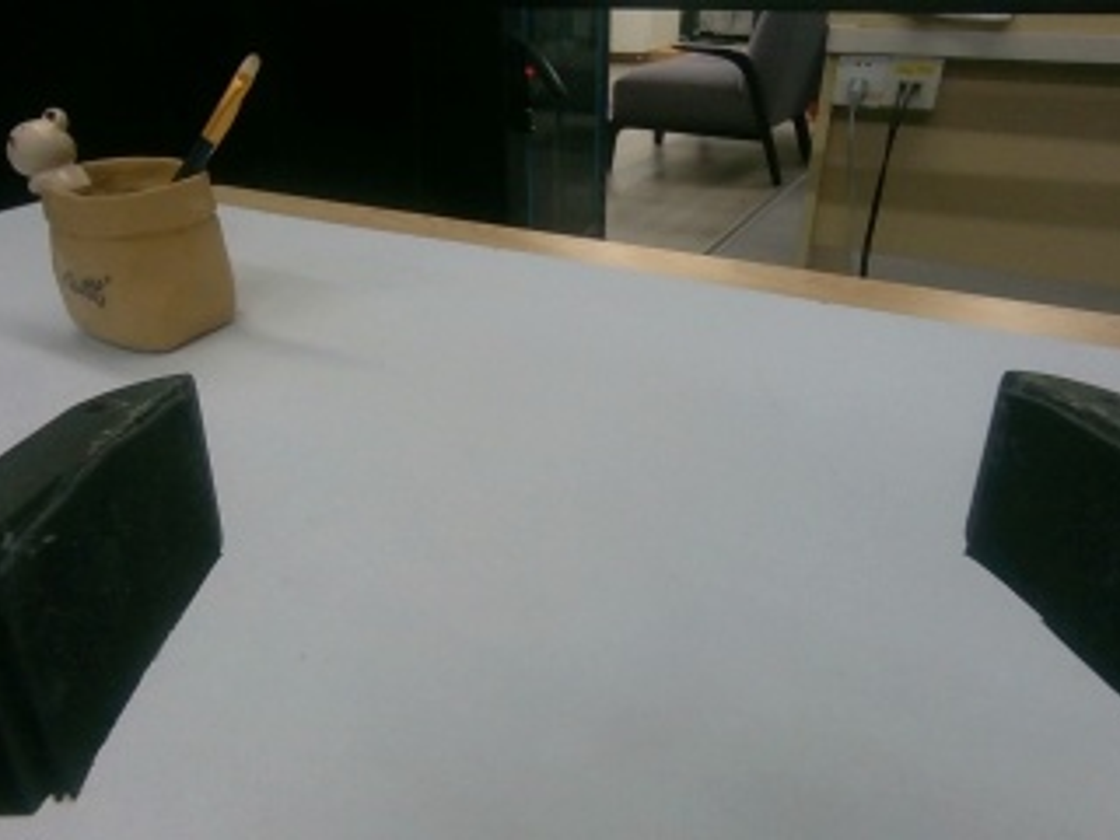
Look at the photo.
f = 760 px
Operator: Does the cup come in narrower than 10 cm? (Y/N)
Robot: Y.
Operator: In camera terms, the target is the pencil at (225, 110): what left/right, up/down and forward/back move should the cup at (138, 257) make to get there?
Robot: 3.8 cm right, 6.8 cm up and 0.4 cm forward.
